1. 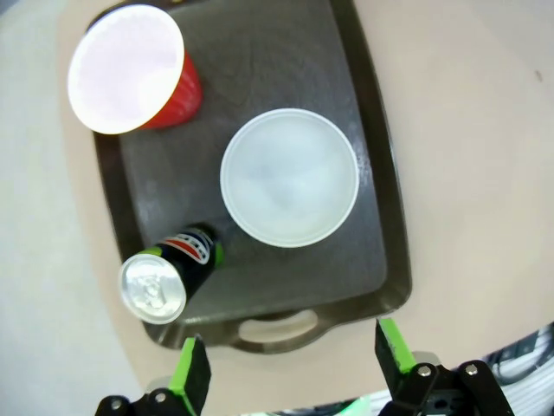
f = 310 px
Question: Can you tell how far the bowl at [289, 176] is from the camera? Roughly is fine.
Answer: 274 mm

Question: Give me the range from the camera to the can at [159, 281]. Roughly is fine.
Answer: 203 mm

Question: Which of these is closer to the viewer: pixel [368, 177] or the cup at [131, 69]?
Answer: the cup at [131, 69]

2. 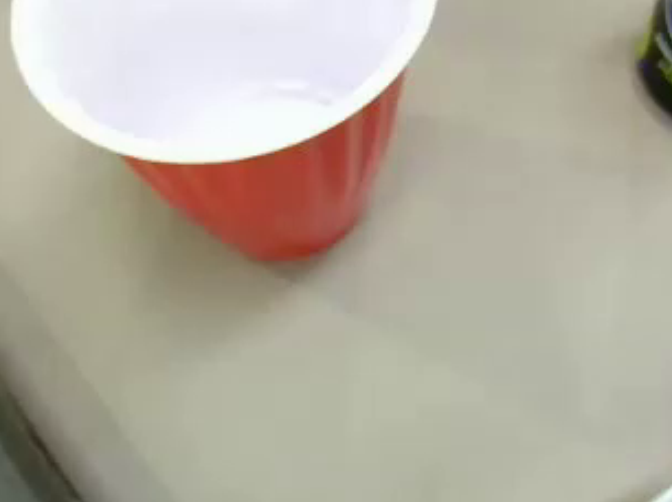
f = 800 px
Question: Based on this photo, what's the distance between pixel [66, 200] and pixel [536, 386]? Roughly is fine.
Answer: 171 mm

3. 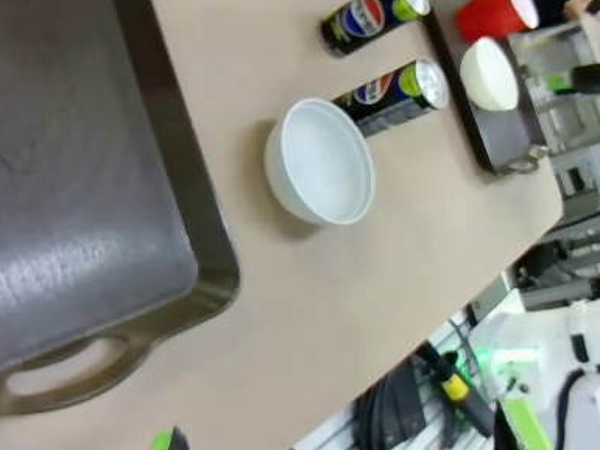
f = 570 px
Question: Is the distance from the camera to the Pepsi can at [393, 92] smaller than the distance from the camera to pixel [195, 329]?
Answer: no

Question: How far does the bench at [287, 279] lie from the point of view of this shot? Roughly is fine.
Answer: 494 mm

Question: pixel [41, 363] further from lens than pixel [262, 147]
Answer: no

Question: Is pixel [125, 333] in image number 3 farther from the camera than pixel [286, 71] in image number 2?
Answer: yes

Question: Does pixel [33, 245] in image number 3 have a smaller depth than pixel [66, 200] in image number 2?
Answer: no

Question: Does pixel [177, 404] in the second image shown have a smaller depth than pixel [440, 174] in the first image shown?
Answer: yes

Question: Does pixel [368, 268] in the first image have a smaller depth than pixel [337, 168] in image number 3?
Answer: yes

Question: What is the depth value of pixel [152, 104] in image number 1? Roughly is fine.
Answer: 186 mm

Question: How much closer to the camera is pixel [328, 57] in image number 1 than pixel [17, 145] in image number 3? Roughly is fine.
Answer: 56 mm

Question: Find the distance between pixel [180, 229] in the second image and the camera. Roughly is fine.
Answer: 263 mm

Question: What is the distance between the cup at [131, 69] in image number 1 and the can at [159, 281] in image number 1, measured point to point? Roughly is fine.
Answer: 145 mm

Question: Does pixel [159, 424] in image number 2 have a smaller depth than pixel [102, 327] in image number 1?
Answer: yes

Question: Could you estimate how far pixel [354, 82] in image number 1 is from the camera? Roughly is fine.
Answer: 278 mm

